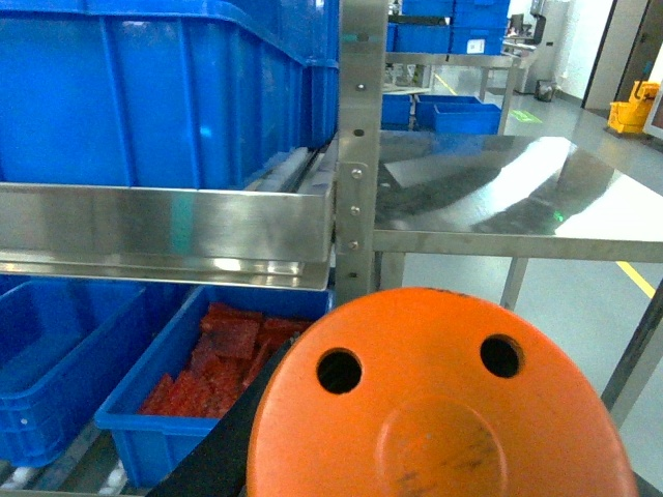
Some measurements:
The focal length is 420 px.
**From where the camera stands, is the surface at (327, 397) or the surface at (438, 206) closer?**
the surface at (327, 397)

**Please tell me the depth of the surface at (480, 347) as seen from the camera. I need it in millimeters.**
83 mm

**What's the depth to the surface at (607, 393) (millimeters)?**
821 mm

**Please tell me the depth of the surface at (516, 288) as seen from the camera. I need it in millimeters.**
1363 mm

